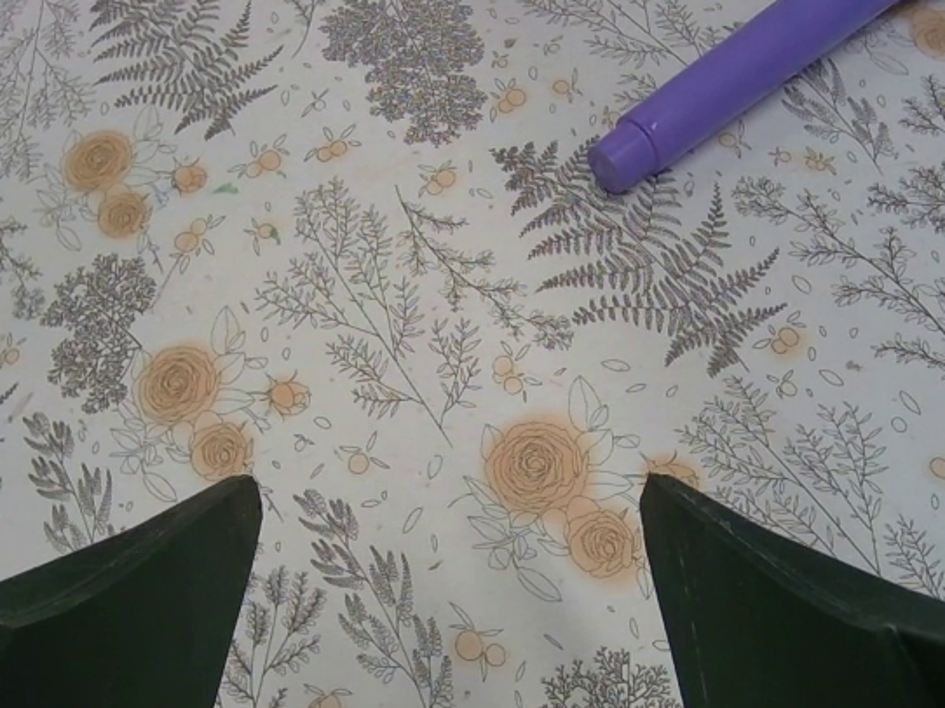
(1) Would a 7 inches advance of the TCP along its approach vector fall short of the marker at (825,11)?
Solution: Yes
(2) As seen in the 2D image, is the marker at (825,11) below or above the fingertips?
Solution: In the 2D image, the marker at (825,11) is above the fingertips.
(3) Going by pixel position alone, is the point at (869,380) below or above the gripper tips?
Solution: The point at (869,380) appears above the gripper tips in the photo.
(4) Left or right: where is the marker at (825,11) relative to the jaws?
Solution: Right, as far as I can tell.
